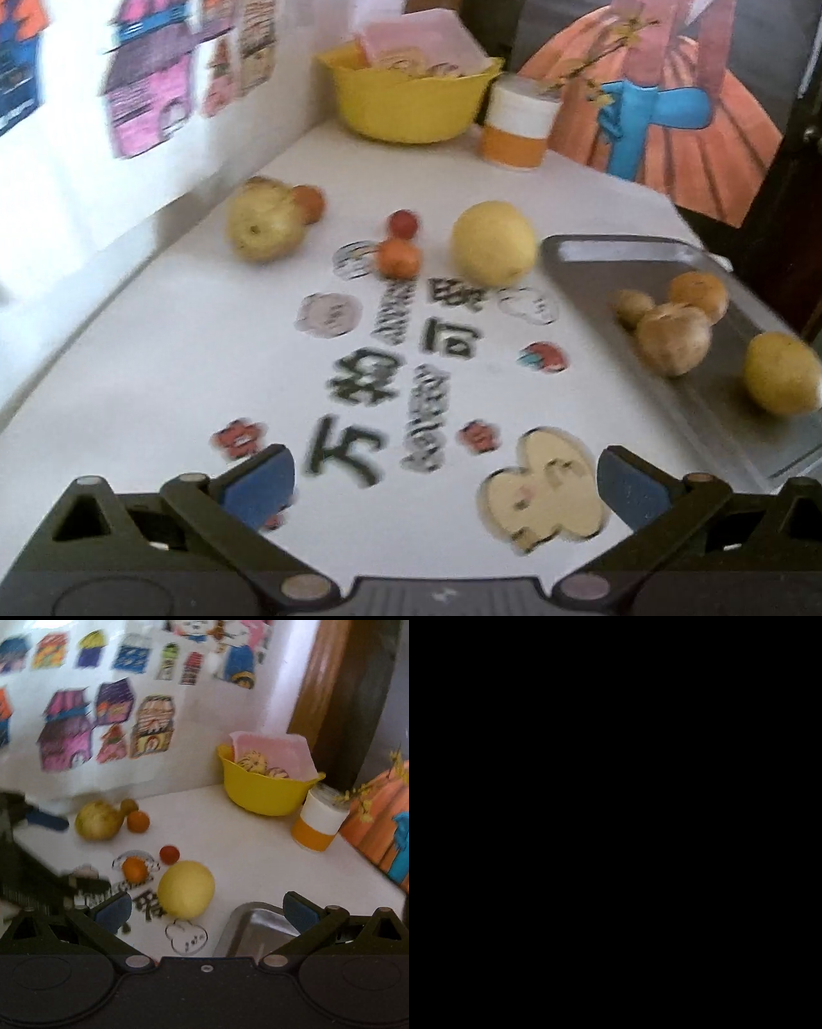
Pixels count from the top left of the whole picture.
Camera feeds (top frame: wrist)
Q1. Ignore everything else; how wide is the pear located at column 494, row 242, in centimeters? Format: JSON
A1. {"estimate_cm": 5.8}

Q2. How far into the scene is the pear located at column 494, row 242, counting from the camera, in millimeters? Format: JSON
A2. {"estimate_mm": 295}

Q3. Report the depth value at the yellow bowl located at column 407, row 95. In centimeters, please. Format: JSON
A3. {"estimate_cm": 45.0}

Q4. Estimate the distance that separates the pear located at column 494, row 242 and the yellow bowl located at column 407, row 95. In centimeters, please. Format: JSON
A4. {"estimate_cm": 25.5}

